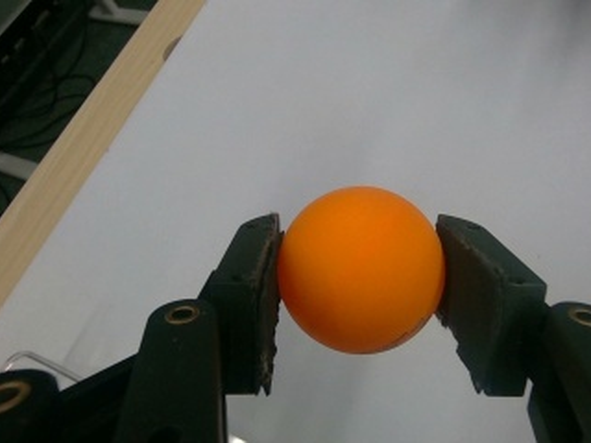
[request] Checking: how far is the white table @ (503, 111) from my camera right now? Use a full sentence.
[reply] The white table @ (503, 111) appears at a camera distance of 11.3 inches.
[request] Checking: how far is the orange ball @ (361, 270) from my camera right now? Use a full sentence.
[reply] The orange ball @ (361, 270) appears at a camera distance of 3.1 inches.
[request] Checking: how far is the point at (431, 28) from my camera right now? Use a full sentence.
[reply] The point at (431, 28) appears at a camera distance of 13.4 inches.
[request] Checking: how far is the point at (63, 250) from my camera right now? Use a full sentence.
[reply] The point at (63, 250) appears at a camera distance of 13.5 inches.
